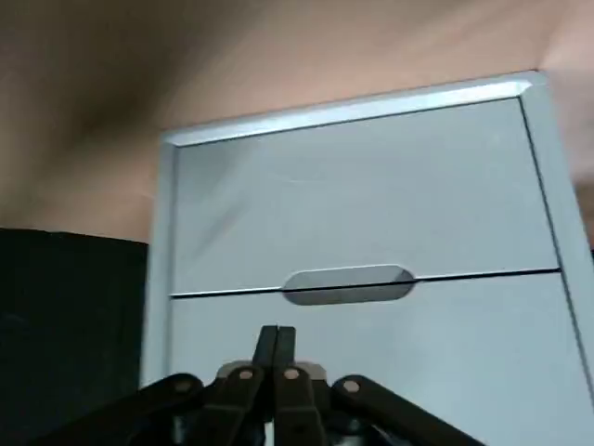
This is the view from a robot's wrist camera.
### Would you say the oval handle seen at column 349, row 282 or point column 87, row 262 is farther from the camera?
Point column 87, row 262.

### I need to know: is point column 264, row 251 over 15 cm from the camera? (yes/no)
Yes.

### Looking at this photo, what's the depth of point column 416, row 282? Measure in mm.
290 mm.

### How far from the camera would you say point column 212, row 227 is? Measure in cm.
34.0 cm.

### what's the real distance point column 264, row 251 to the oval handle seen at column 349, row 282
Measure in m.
0.080 m.

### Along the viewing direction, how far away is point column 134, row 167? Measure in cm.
43.4 cm.

